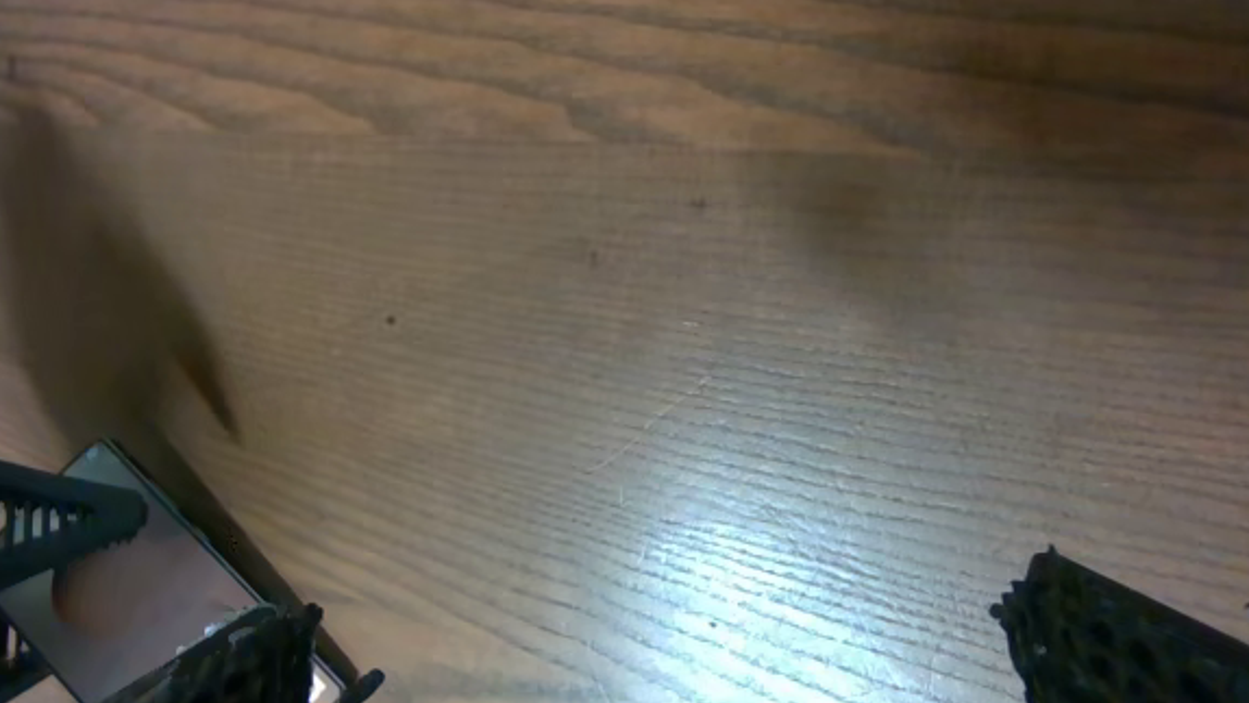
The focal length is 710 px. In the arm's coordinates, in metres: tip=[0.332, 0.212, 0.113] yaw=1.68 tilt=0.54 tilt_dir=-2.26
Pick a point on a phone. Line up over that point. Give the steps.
Phone: pixel (107, 614)
Where the gripper would land: (798, 486)
Gap right in the picture ≈ -0.297 m
Gap up in the picture ≈ -0.080 m
Picture right, in the arm's axes = (cos(yaw), sin(yaw)) = (cos(1.68), sin(1.68)) = (-0.109, 0.994)
Picture up, in the arm's axes = (-sin(yaw), cos(yaw)) = (-0.994, -0.109)
Move = gap right * picture right + gap up * picture up = -0.297 * (-0.109, 0.994) + (-0.080) * (-0.994, -0.109) = (0.112, -0.286) m
Target = tip + move = (0.332, 0.212) + (0.112, -0.286) = (0.444, -0.074) m
Length of the move = sqrt(0.112^2 + (-0.286)^2) = 0.307 m
Lined up already (within 0.02 m)? 0.307 >= 0.02, so no
